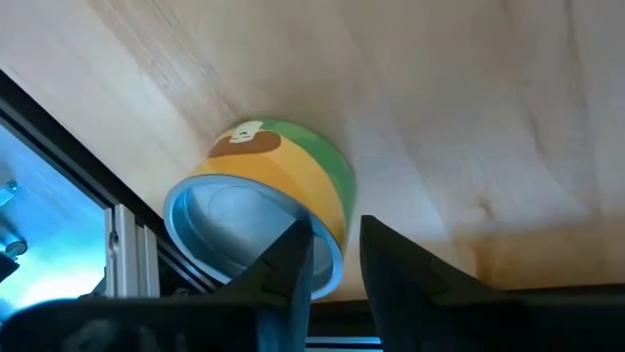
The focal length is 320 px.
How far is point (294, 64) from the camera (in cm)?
10.2
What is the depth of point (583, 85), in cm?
8.4
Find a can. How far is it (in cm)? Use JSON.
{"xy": [273, 191], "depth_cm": 9.3}
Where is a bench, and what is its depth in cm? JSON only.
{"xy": [469, 117], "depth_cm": 9.8}
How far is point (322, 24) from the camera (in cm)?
9.2
